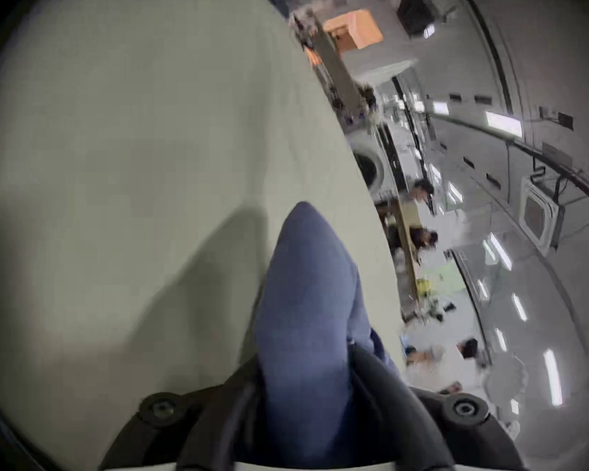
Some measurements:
What's the 3D distance the surface at (171, 255) to the surface at (158, 216)? Answer in metres. 0.02 metres
What's the 3D distance the surface at (399, 168) to the surface at (389, 132)? Answer in metres. 0.29 metres
What's the 3D distance the surface at (348, 106) to the surface at (410, 217)? Answer in metres. 1.26 metres
How far from the camera would you say the surface at (171, 255) is? Answer in metres. 0.09 metres
is the surface at (348, 106) further away than 0.5 metres from cam yes
